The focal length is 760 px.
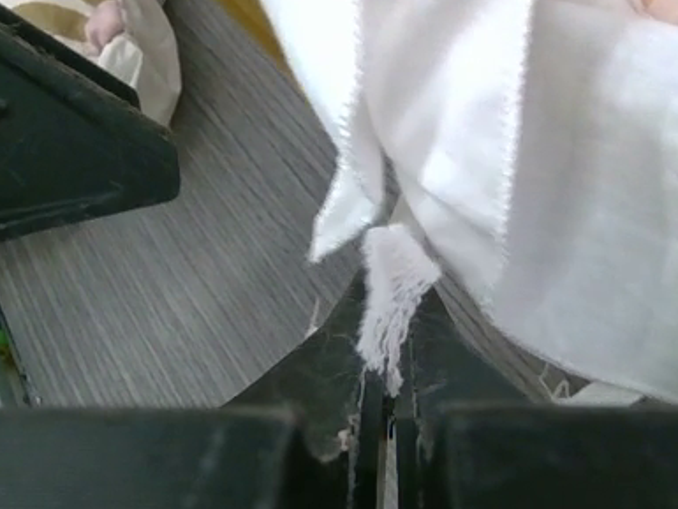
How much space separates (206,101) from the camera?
313mm

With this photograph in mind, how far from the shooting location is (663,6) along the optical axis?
0.14 m

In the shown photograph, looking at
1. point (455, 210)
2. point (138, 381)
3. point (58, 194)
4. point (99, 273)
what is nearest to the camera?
point (455, 210)

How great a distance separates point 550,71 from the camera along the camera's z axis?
11.7cm

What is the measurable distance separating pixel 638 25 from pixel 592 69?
1.1 cm

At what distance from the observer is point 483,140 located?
10.8 centimetres

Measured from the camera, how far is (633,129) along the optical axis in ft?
0.39

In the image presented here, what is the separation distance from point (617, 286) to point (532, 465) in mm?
101

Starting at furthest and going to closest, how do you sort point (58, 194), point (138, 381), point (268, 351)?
point (138, 381) > point (268, 351) > point (58, 194)

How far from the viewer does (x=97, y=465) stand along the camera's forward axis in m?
0.04

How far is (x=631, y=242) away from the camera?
0.12 meters

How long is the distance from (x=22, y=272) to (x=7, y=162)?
0.657ft

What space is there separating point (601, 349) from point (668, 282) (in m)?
0.02

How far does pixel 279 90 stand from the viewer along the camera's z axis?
0.972 feet

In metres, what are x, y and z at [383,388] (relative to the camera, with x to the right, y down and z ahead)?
(0.006, 0.016, 0.093)

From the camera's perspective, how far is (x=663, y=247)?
12.1cm

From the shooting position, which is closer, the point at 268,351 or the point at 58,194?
the point at 58,194

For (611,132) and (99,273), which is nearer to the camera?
(611,132)

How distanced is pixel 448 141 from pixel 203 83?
8.86 inches

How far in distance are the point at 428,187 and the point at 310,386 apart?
41mm

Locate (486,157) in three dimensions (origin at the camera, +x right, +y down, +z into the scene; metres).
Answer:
(0.022, -0.014, 0.109)

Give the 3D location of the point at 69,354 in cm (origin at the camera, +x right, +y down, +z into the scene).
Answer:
(-10.1, 3.7, 30.0)

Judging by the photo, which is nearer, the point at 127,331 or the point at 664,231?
the point at 664,231
